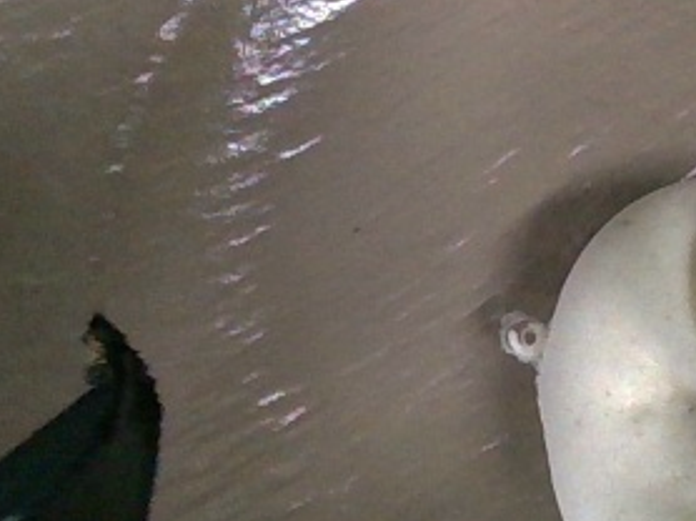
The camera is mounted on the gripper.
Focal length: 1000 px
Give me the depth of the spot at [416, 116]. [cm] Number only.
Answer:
15.8
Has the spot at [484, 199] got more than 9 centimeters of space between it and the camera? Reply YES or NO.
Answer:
YES
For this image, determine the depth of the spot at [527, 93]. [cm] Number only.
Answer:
15.6
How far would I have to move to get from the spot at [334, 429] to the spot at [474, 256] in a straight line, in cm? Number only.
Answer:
3.3
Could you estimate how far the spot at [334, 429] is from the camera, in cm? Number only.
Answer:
14.8
